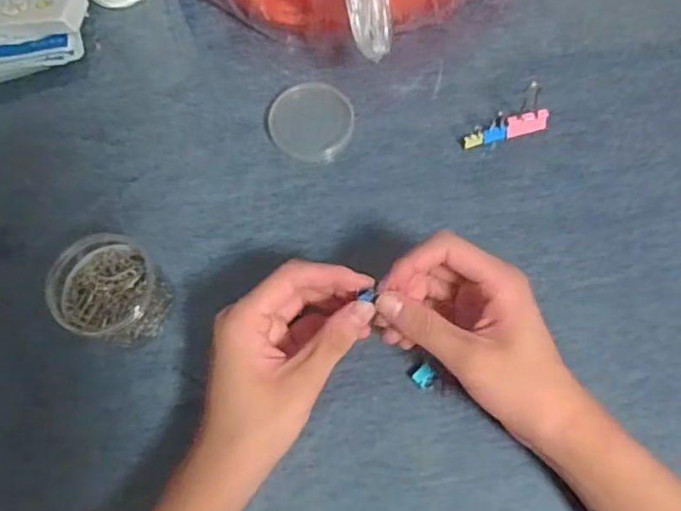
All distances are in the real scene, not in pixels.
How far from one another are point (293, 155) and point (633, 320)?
0.275 meters

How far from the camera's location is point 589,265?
428 millimetres

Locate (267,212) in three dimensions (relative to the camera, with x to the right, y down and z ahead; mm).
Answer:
(-56, -33, 451)

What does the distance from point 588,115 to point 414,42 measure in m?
0.159

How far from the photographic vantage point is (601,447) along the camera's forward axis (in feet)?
1.102

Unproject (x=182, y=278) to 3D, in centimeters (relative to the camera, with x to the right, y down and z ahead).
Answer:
(-11.4, 1.6, 43.2)

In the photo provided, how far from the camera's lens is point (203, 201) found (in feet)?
1.503

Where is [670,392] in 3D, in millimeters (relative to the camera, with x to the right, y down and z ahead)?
(214, 88, 394)

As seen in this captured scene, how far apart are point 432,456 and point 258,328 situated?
5.63 inches

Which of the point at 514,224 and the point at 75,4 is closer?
the point at 514,224

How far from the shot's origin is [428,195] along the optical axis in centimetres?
45.4

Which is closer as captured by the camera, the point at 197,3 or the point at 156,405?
the point at 156,405

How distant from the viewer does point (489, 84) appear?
1.596ft

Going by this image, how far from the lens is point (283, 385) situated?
34.3 cm

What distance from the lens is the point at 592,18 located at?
0.509 meters

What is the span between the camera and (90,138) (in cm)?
48.0

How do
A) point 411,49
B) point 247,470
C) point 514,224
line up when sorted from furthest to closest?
point 411,49, point 514,224, point 247,470

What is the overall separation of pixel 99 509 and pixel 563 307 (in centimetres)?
33.0

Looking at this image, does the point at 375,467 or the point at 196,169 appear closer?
the point at 375,467

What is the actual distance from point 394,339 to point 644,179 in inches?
9.49

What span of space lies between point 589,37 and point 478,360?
12.84 inches

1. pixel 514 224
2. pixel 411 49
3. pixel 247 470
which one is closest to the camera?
pixel 247 470

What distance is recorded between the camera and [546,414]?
0.338 metres
